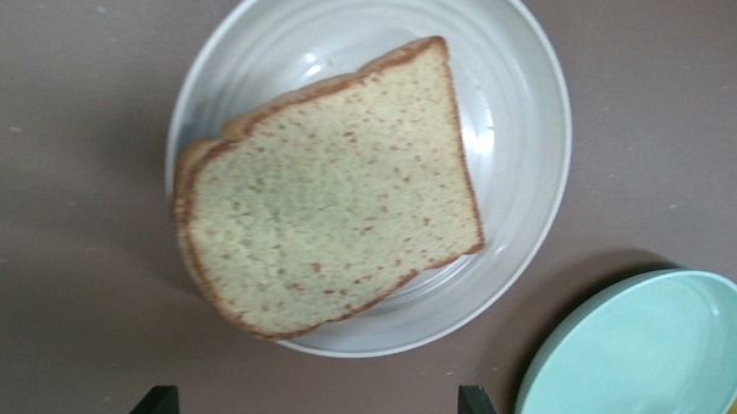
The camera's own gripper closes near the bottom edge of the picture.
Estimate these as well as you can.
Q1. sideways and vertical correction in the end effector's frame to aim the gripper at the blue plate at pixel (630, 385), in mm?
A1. The alignment correction needed for the blue plate at pixel (630, 385) in the gripper's frame is 231 mm right and 89 mm down.

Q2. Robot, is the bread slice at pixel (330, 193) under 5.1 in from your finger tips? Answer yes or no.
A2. yes

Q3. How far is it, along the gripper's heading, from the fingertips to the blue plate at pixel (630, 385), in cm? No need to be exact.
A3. Approximately 20 cm.

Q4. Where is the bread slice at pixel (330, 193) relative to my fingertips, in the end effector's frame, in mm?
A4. The gripper should go 1 mm right, 68 mm up and 60 mm forward.

